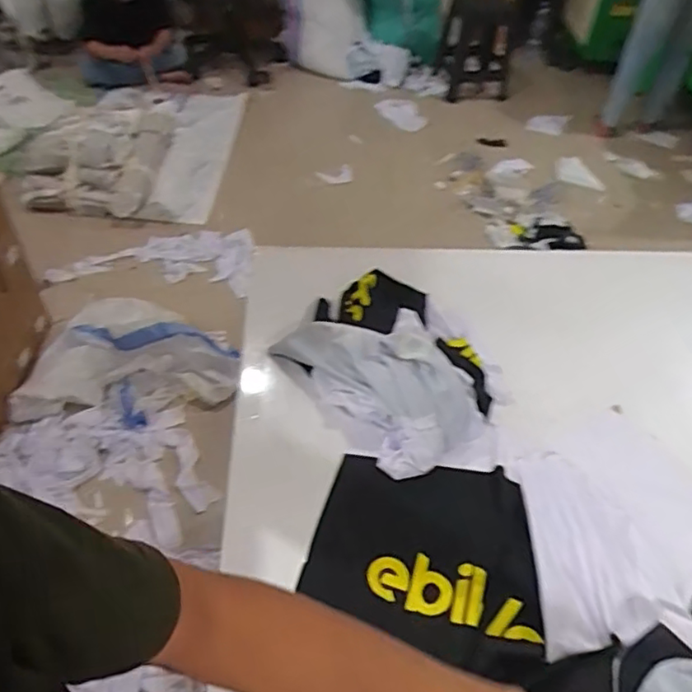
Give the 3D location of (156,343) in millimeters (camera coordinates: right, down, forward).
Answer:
(-591, -9, 1925)

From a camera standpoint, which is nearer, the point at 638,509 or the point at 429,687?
the point at 429,687

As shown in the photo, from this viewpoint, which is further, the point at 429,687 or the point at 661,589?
the point at 661,589

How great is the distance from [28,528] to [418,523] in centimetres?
53.0

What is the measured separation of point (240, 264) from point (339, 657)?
6.801ft

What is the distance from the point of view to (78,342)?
6.678ft

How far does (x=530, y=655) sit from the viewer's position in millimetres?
653

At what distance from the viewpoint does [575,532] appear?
76.1cm

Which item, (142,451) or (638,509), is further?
(142,451)

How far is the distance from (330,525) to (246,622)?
0.355 m

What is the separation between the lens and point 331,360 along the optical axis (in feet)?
2.917

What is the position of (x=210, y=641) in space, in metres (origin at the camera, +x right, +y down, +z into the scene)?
(-0.090, 0.196, 0.410)

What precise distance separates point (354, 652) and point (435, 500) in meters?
0.363

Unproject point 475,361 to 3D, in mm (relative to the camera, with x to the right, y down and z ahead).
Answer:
(187, 22, 890)

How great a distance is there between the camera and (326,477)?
81.1 cm

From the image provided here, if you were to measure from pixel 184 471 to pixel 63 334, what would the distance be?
695mm

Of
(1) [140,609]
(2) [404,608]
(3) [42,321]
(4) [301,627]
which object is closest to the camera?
(1) [140,609]

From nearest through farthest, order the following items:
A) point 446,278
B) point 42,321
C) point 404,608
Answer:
point 404,608 → point 446,278 → point 42,321

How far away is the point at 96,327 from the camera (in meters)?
2.075

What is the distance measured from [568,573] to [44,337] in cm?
187.4

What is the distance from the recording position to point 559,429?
866 millimetres

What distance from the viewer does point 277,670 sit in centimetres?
42.0

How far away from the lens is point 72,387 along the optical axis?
1.923 meters
